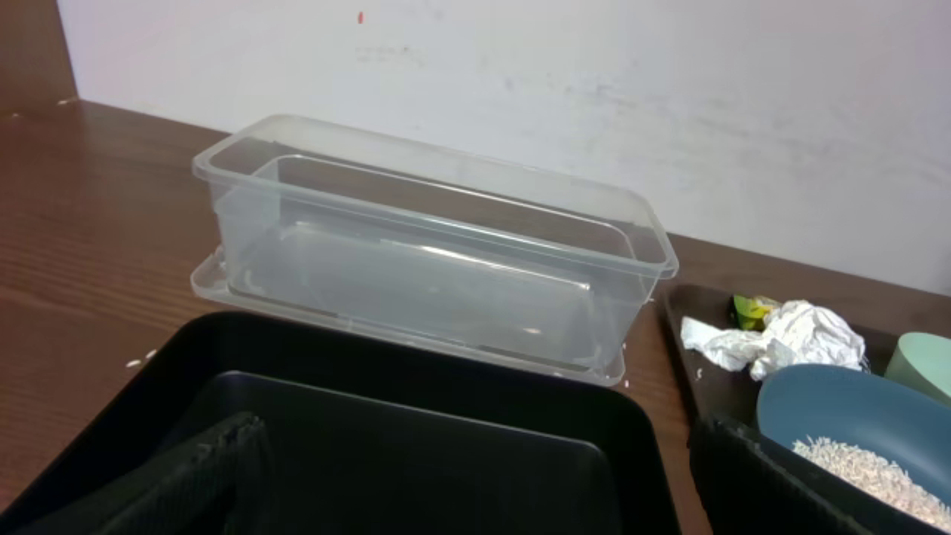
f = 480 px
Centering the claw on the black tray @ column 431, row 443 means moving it 3 cm left and 14 cm down.
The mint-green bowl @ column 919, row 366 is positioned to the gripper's right.
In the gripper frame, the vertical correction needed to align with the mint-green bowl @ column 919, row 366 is 16 cm down.
